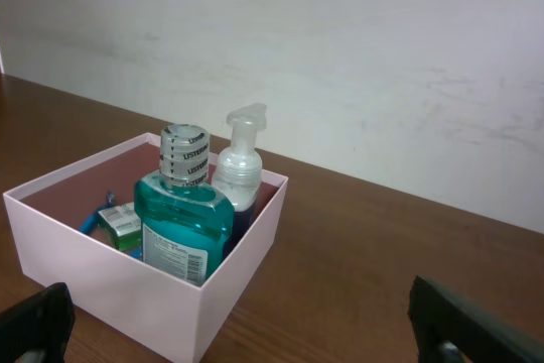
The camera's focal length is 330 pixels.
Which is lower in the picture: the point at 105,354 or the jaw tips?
The point at 105,354.
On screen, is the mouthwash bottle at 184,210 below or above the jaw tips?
Above.
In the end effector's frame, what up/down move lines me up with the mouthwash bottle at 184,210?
38 millimeters down.
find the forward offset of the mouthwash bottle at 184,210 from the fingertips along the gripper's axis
About 120 millimeters.
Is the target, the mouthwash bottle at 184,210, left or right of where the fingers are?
Left.
